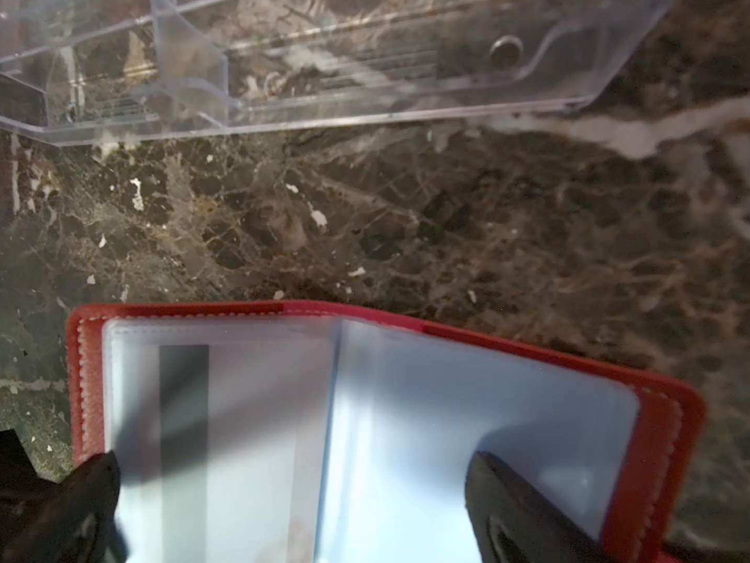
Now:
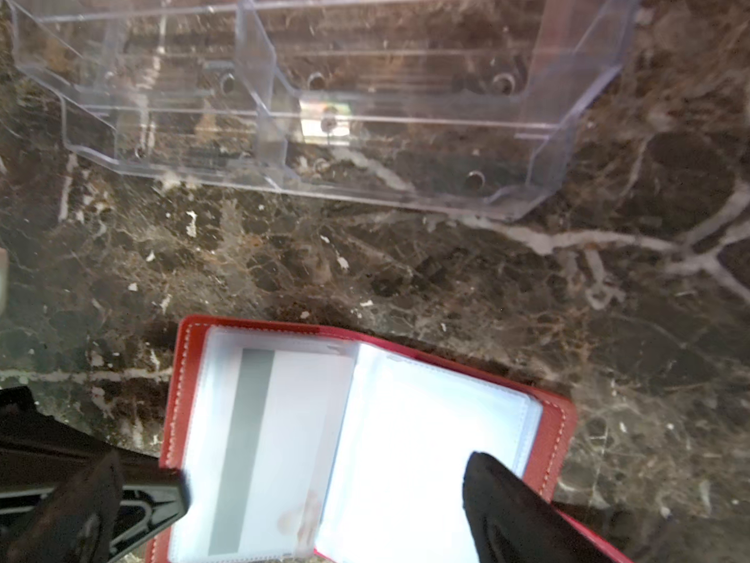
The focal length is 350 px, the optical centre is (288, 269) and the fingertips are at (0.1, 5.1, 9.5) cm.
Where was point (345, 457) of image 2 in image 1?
[339, 475]
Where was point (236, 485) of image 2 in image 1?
[186, 523]
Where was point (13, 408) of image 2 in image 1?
out of view
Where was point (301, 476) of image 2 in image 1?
[276, 503]
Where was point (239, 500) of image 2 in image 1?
[195, 540]
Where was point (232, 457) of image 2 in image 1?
[173, 489]
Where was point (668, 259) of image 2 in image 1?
out of view
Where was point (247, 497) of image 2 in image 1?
[204, 535]
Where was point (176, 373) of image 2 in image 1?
[78, 388]
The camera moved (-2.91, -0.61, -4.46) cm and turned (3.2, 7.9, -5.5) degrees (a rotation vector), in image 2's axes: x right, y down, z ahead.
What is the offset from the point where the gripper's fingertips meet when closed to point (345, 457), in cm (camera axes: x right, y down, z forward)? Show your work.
Match in image 1: (339, 475)
Lens distortion: small
Corrected for the turn = (339, 475) rotated by (-3.2, -7.9, 5.5) degrees = (270, 502)
Shift in x = 270 - 345 = -75 px
Pixels from centre = 270 - 288 = -18 px
Depth = (focal length · move right - pixels from centre · move ahead) / shift = (350 · (-2.91) - (-18) · (-4.46)) / (-75) = (-1018.5 - 80.28) / (-75) = -1098.78 / (-75) = 14.7 cm
Right of the camera ≈ 2.4 cm
Down from the camera ≈ 7.3 cm
From the fingertips = (right, down, depth) - fingertips = (2.4, 7.3, 14.7) - (0.1, 5.1, 9.5) = (2.3, 2.2, 5.2) cm
If I closed now, would that point be between the fingertips? no
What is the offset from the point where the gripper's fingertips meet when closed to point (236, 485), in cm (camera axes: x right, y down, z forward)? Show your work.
Match in image 1: (186, 523)
Lens distortion: small
Corrected for the turn = (186, 523) rotated by (-3.2, -7.9, 5.5) degrees = (97, 556)
Shift in x = 97 - 236 = -139 px
Pixels from centre = 97 - 288 = -191 px
Depth = (focal length · move right - pixels from centre · move ahead) / shift = (350 · (-2.91) - (-191) · (-4.46)) / (-139) = (-1018.5 - 851.86) / (-139) = -1870.36 / (-139) = 13.5 cm
Right of the camera ≈ -2.0 cm
Down from the camera ≈ 7.8 cm
From the fingertips = (right, down, depth) - fingertips = (-2.0, 7.8, 13.5) - (0.1, 5.1, 9.5) = (-2.1, 2.7, 4.0) cm
If I closed now, would that point be between the fingertips? no
